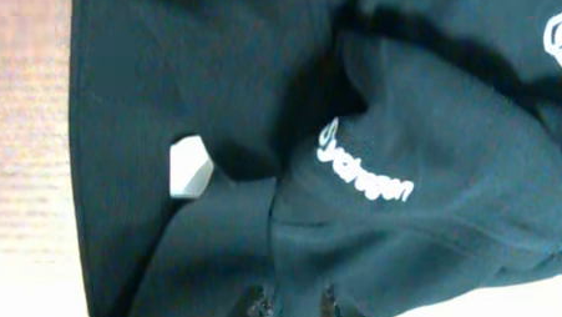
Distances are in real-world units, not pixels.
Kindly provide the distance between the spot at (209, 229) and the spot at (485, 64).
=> about 14 cm
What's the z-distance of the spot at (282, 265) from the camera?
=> about 19 cm
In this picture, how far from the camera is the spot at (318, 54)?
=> about 16 cm
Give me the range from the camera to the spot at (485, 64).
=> about 17 cm
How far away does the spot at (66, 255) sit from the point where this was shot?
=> about 19 cm
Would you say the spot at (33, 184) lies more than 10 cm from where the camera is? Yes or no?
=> yes
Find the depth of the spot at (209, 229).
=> about 18 cm
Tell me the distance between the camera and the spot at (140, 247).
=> about 18 cm
